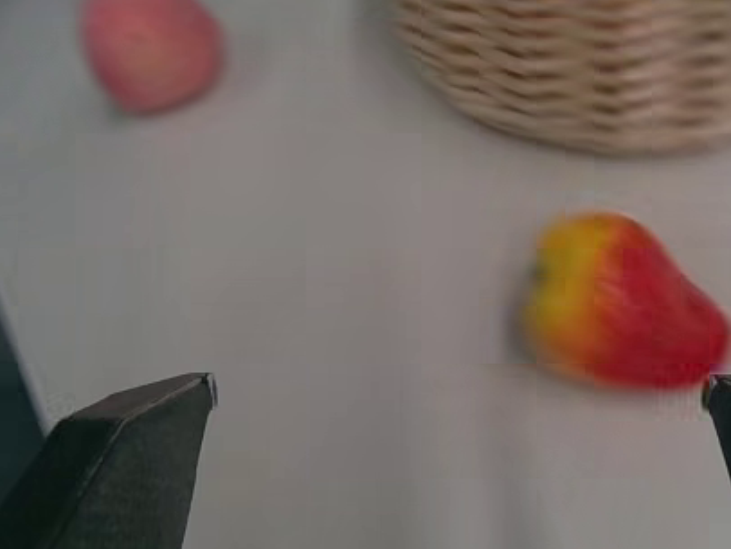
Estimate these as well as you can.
What is the distance between the camera and the surface at (659,143)?
26.0cm
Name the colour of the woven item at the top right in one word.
Beige
If you stretched a string from the surface at (532,139) straight to the apple at (622,303), how long would it be?
10.9cm
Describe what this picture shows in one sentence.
A dark two-fingered gripper is over a pale surface with a red and yellow fruit-like object, a pinkish-red rounded object and part of a woven basket.
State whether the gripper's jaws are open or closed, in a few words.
They are open.
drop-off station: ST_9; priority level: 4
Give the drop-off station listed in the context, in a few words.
ST_9
What's the z-distance of the apple at (622,303) from the camera?
19.3cm
